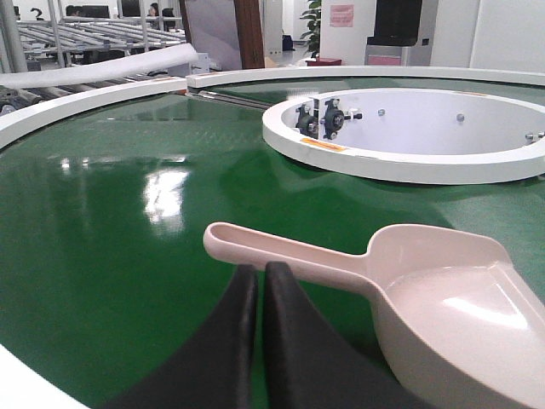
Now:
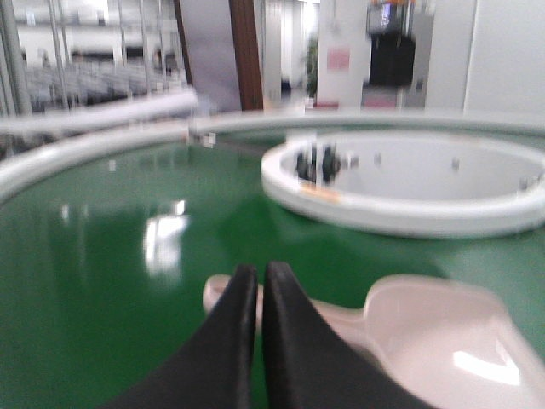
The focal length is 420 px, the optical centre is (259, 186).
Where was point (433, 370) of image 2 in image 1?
[434, 309]
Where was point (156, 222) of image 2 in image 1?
[156, 172]
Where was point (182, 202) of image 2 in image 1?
[183, 153]
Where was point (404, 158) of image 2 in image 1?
[408, 111]
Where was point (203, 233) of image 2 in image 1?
[204, 184]
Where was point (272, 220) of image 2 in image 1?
[273, 171]
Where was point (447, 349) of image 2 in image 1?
[448, 290]
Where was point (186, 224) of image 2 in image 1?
[187, 174]
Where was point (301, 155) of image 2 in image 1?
[302, 109]
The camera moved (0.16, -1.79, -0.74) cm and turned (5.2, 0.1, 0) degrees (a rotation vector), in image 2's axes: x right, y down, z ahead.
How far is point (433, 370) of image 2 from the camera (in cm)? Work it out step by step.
Match in image 1: (434, 309)
Lens distortion: small
Without the rotation = (434, 309) rotated by (-5.2, -0.1, 0) degrees = (439, 352)
Parallax in y = 352 - 370 = -18 px
Pixels from centre = 352 - 186 = 166 px
Depth = (focal length * move down - pixels from centre * move ahead) / parallax = (420 * (-1.79) - 166 * (-0.74)) / (-18) = (-751.8 - (-122.84)) / (-18) = -628.96 / (-18) = 34.9 cm
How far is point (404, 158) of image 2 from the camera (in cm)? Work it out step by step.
Match in image 1: (408, 111)
Lens distortion: small
Without the rotation = (408, 111) rotated by (-5.2, -0.1, 0) degrees = (405, 150)
Parallax in y = 150 - 158 = -8 px, too small to triangulate
Depth: about 113.6 cm
